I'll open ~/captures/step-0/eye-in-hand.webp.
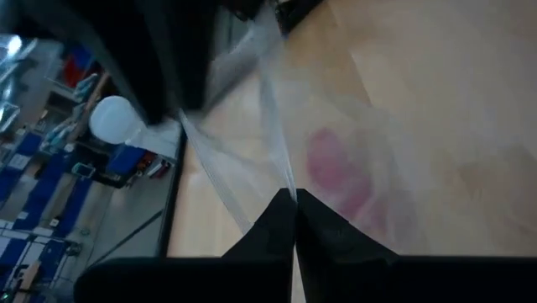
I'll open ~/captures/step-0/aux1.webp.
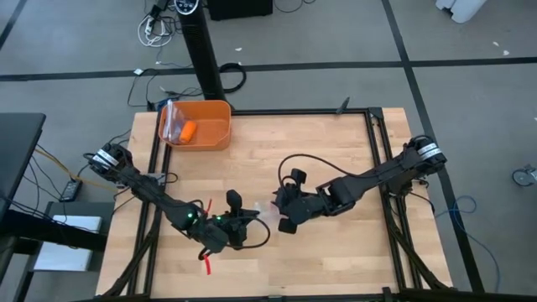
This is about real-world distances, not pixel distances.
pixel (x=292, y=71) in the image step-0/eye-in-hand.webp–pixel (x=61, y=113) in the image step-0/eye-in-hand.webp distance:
558.1 centimeters.
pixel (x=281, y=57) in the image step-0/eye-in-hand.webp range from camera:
52.6 centimeters.
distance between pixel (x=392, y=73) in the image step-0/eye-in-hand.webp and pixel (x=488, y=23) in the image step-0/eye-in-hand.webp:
9.2 centimeters.
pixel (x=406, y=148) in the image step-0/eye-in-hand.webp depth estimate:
26.0 centimeters.
